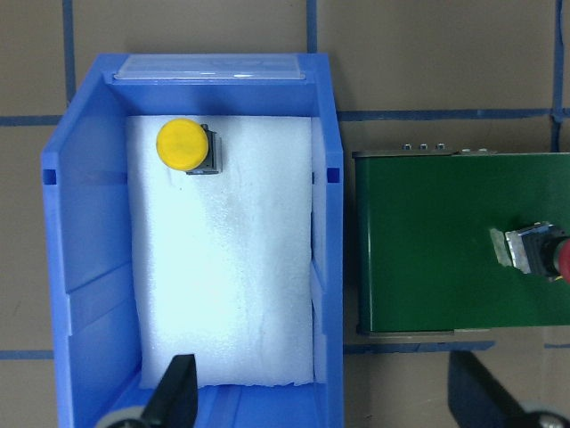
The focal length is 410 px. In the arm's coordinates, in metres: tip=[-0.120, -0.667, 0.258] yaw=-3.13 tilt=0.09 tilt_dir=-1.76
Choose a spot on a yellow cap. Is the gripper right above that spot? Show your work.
Yellow cap: pixel (181, 140)
Spot straight below the gripper: (298, 271)
Error right in the picture ≈ -0.086 m
Error up in the picture ≈ 0.110 m
Picture right, in the arm's axes = (cos(yaw), sin(yaw)) = (cos(-3.13), sin(-3.13)) = (-1.000, -0.012)
Picture up, in the arm's axes = (-sin(yaw), cos(yaw)) = (0.012, -1.000)
Move = error right × picture right + error up × picture up = -0.086 × (-1.000, -0.012) + 0.110 × (0.012, -1.000) = (0.087, -0.109) m
Target = tip + move = (-0.120, -0.667) + (0.087, -0.109) = (-0.033, -0.776) m
Distance to move = √(0.087² + (-0.109)²) = 0.139 m
Lined up (within 0.02 m)? 0.139 ≥ 0.02, so no
